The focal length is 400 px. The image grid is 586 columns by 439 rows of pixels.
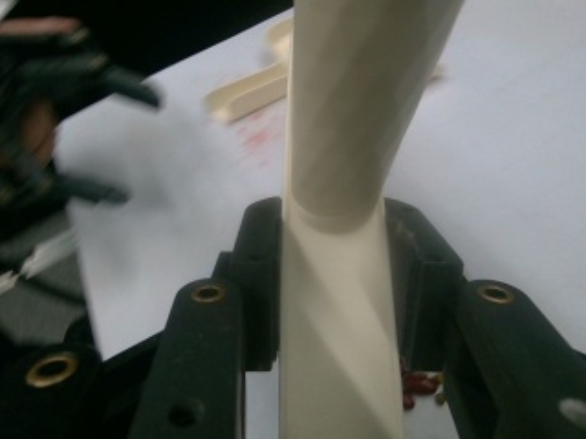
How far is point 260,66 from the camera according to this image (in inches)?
15.94

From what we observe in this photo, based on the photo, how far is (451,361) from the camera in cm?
7.7

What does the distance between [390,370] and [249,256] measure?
0.036 m

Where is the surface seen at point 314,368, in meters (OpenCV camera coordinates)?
(0.004, 0.030, 0.080)

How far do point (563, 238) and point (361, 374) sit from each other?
8.00 inches

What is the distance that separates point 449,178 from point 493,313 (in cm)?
21.8

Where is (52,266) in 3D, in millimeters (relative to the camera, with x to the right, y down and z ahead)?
(-722, 140, 1188)

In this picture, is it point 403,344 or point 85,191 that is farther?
point 85,191

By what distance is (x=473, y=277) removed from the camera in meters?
0.222

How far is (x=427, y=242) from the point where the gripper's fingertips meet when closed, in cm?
3.3

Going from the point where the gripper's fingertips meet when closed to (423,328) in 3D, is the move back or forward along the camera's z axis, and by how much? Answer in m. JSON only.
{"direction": "back", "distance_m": 0.031}

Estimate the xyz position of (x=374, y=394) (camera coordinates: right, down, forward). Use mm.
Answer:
(16, 34, 77)

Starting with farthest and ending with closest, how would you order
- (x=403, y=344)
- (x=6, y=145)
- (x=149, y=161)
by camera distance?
(x=149, y=161) > (x=6, y=145) > (x=403, y=344)

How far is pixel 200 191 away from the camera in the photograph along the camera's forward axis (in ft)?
1.029

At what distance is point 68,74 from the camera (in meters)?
0.248

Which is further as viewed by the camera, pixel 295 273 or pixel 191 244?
pixel 191 244

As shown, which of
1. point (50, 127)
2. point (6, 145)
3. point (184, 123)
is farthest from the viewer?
point (184, 123)

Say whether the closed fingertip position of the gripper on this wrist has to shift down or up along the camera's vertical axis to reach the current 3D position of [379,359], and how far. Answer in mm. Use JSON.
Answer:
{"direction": "down", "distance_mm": 20}

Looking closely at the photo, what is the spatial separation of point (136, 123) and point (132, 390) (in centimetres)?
36.8

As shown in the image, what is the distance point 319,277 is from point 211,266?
18.6cm

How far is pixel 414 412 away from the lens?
187 mm

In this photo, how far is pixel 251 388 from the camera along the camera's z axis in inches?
8.33

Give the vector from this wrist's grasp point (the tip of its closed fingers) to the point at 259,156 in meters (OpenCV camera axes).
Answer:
(-0.037, -0.060, 0.212)

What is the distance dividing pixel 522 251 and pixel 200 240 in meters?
0.205

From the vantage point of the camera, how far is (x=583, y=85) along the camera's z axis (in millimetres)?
295

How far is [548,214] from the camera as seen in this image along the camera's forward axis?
0.773 ft

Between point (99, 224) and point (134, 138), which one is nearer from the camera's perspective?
point (99, 224)
